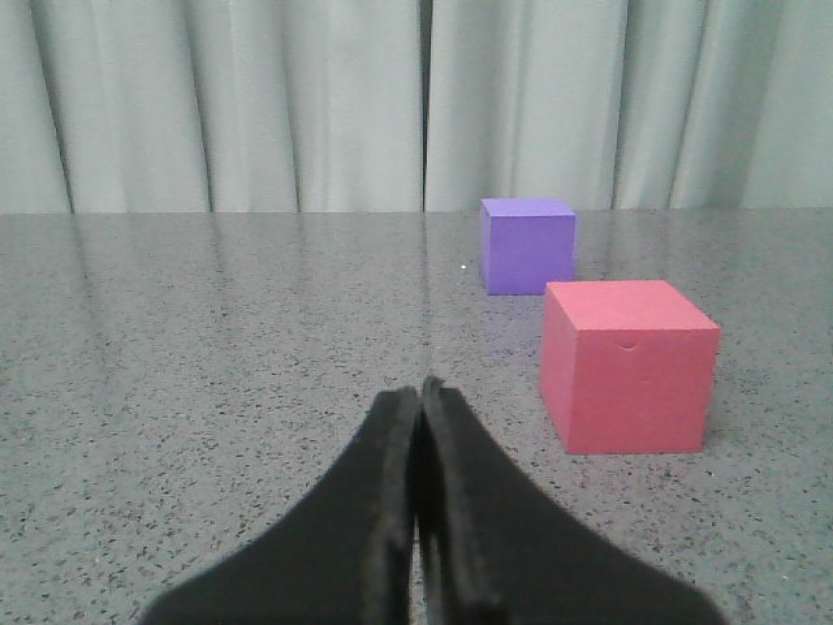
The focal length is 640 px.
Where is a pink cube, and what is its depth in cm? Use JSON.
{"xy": [629, 348], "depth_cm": 26.6}
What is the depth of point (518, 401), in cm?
32.4
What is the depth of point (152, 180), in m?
0.693
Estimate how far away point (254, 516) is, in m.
0.248
